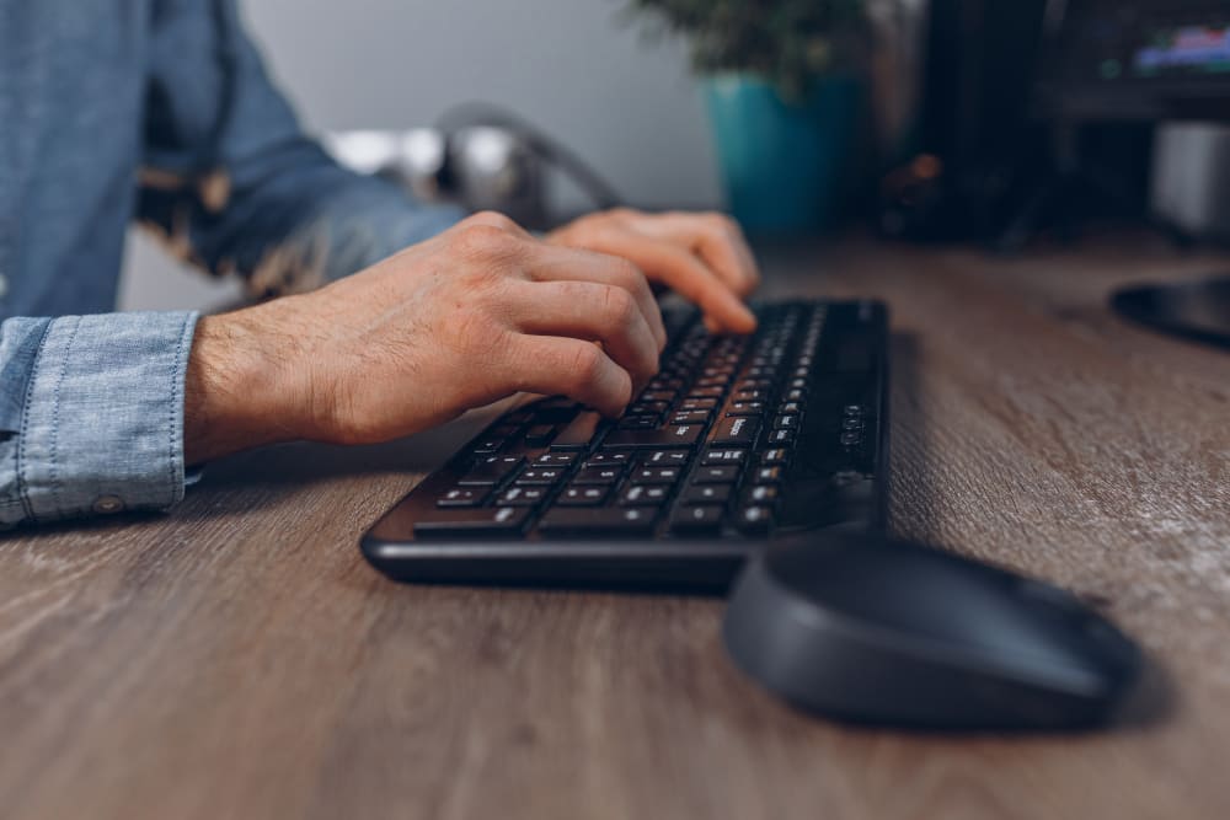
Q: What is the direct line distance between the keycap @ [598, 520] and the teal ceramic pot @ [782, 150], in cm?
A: Roughly 86.4cm
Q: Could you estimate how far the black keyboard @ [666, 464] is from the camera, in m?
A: Roughly 0.498m
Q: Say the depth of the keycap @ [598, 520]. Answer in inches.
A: Roughly 18.0in
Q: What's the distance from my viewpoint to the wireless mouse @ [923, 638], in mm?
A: Roughly 380mm
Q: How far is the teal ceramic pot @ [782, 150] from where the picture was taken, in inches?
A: Roughly 50.1in
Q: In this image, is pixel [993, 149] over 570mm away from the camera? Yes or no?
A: Yes
